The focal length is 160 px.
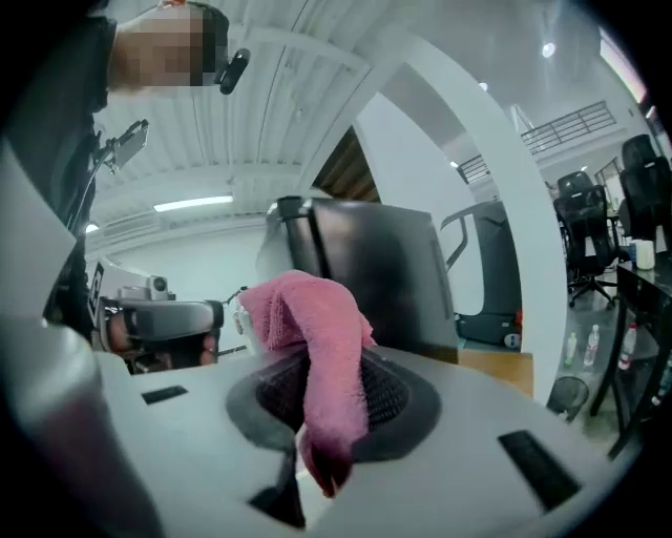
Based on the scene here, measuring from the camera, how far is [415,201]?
1528 millimetres

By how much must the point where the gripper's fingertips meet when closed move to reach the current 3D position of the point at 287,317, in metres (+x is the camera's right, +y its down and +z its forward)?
(-0.023, -0.019, -0.012)

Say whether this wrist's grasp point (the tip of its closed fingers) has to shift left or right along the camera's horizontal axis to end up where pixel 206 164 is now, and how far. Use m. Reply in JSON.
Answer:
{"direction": "left", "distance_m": 1.761}

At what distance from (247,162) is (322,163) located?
1.12m

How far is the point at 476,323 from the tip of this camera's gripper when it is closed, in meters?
1.51

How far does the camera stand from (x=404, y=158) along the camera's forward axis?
5.409 feet

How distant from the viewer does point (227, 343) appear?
8.975 ft

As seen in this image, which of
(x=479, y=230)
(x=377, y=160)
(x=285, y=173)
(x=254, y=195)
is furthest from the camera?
(x=254, y=195)

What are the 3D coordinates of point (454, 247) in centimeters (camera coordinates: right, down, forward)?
(101.0, -14.4, 114.9)

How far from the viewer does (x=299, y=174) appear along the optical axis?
2.30 meters

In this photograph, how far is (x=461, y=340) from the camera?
1081 mm

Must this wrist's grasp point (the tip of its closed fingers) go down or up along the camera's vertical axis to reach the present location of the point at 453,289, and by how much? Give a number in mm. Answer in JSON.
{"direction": "down", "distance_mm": 165}

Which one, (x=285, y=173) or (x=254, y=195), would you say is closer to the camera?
(x=285, y=173)

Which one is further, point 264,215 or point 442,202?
point 264,215

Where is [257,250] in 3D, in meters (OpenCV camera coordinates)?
(-1.754, -0.317, 3.403)

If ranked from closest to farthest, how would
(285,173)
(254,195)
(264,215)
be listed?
1. (285,173)
2. (254,195)
3. (264,215)

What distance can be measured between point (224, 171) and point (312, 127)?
1.36 m

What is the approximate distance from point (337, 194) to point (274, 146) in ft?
4.83

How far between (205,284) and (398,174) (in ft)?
12.59

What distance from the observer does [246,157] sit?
181.1 centimetres

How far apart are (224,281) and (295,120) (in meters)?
3.16

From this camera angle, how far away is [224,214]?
9.782 ft

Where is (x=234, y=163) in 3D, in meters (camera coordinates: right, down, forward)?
(-1.444, -1.462, 1.836)

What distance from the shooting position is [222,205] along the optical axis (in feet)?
8.81

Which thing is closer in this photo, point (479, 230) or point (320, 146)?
point (479, 230)

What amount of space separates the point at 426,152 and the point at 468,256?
2.21m

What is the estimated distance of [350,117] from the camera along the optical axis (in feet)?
4.43
